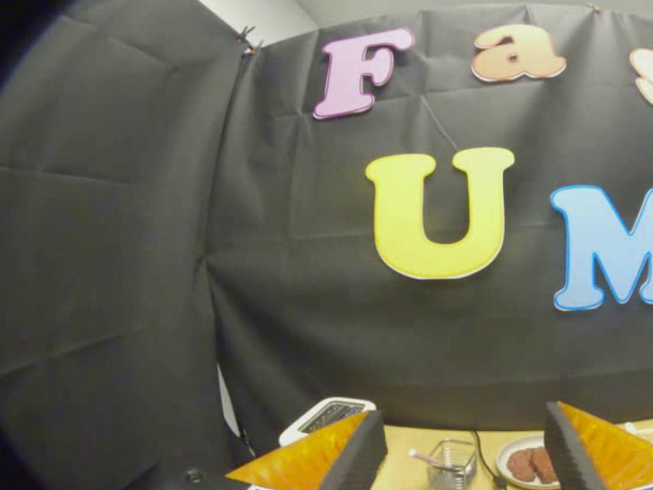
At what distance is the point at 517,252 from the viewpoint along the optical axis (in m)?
0.70

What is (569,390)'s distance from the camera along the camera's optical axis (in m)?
0.61

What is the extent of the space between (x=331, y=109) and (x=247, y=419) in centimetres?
119.6

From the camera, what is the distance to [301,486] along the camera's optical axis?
0.09 meters

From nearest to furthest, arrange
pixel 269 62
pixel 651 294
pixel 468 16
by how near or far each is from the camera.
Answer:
pixel 651 294 → pixel 468 16 → pixel 269 62

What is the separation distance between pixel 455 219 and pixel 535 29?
0.73 m

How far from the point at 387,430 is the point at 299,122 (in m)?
1.05

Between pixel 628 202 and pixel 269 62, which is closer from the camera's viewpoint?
pixel 628 202

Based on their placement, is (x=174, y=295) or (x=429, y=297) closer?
(x=429, y=297)

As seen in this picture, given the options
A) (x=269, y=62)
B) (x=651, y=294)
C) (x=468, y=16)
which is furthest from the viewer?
(x=269, y=62)

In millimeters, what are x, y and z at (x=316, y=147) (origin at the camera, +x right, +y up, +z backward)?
(-44, 318, -973)

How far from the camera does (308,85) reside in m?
1.02

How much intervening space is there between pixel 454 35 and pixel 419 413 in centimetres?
126.2

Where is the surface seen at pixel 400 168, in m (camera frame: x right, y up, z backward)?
(0.178, 0.221, -0.839)

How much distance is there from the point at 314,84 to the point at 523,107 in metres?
0.65

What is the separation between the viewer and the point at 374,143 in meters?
0.89

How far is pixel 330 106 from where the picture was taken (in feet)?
3.21

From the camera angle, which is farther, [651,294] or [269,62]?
[269,62]

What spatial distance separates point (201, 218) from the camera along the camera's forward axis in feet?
3.40

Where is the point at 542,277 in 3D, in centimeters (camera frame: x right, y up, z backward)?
(48.8, -8.3, -66.7)

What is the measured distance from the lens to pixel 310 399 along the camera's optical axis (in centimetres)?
96.8

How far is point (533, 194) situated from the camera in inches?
27.25

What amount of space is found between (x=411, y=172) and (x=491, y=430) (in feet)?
2.65
